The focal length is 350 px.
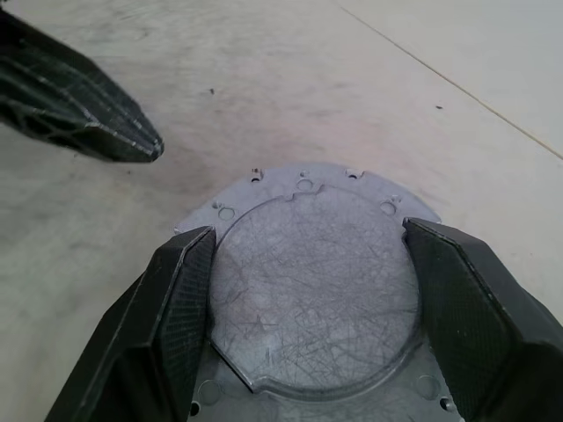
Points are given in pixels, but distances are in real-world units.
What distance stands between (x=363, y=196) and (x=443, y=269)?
0.04 m

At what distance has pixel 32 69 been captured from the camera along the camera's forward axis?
9.7 centimetres

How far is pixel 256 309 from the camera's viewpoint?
0.287 ft

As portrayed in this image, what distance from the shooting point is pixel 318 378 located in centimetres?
7.7

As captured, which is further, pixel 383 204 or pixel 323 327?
pixel 383 204

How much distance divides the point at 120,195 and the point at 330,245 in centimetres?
11.2

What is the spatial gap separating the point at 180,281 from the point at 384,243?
0.06 meters

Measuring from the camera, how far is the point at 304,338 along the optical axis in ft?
0.27

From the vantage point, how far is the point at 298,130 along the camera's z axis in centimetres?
19.8

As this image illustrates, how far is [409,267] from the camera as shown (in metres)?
0.09

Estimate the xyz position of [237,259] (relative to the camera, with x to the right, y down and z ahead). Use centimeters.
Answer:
(-1.1, 1.4, 9.7)

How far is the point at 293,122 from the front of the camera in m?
0.20

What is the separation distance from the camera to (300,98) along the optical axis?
0.711 feet

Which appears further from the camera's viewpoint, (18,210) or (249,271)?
(18,210)

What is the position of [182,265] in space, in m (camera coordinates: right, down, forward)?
(-0.020, 0.012, 0.075)

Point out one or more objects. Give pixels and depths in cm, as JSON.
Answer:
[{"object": "lid", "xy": [317, 290], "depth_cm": 9.0}]

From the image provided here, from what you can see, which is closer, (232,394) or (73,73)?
(232,394)

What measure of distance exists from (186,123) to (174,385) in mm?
159
